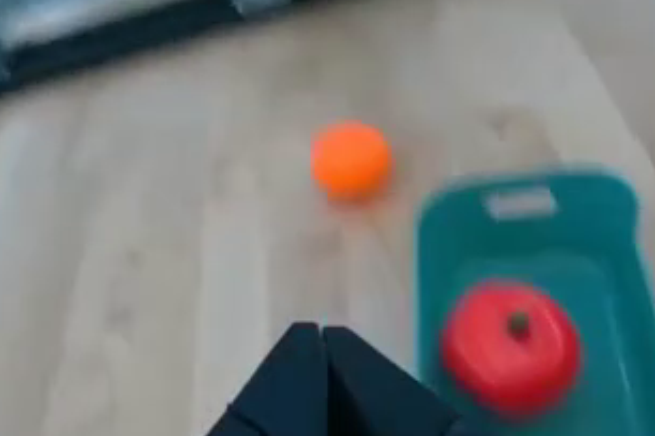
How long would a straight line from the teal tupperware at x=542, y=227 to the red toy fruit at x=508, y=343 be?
9.4 centimetres.

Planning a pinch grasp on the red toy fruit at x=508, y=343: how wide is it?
5.8 centimetres.

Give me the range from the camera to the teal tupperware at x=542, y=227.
35.7 centimetres.

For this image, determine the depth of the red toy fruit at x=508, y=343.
28.8 centimetres.

